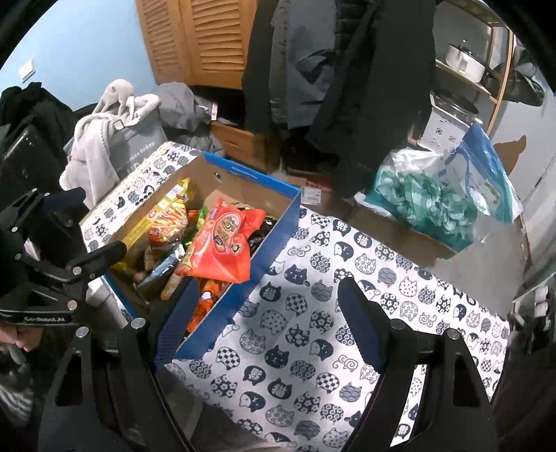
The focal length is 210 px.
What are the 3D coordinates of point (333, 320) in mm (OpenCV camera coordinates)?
(108, 162, 327)

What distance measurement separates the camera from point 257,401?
24.4 cm

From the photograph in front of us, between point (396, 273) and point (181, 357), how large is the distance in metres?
0.39

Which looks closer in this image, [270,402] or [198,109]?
[270,402]

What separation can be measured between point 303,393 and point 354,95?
689 mm

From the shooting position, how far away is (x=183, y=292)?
9.9 centimetres

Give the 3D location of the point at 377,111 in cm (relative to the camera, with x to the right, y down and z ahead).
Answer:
(23.3, -24.4, 37.3)

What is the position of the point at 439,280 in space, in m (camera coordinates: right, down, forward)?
(0.344, 0.113, 0.323)

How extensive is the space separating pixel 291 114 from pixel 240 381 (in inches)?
26.18

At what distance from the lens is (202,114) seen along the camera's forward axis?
2.749 ft

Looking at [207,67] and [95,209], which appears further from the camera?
[207,67]

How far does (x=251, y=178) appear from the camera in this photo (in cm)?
38.1

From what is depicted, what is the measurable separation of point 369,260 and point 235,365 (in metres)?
0.30

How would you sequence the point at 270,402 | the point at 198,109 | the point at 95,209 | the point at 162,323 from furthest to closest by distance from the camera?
1. the point at 198,109
2. the point at 95,209
3. the point at 270,402
4. the point at 162,323

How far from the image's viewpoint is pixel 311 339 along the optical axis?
12.21 inches

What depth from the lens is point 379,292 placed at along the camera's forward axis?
34.8cm

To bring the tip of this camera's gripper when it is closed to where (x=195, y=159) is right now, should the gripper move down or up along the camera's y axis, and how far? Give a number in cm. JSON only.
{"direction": "up", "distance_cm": 17.0}

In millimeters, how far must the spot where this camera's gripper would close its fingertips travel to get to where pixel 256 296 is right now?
237

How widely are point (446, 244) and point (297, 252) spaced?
0.45 m

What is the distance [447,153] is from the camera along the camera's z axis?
40.1cm

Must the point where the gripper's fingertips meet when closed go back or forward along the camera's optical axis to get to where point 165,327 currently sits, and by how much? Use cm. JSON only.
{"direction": "back", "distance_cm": 5.4}

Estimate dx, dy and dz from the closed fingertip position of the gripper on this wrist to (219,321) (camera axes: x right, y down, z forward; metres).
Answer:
(-0.073, 0.101, 0.150)

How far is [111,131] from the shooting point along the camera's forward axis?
0.43 meters

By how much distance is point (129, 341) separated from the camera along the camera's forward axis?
61 millimetres

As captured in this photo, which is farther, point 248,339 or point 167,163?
point 167,163

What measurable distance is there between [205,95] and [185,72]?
17.6cm

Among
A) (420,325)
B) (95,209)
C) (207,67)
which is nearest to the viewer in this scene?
(420,325)
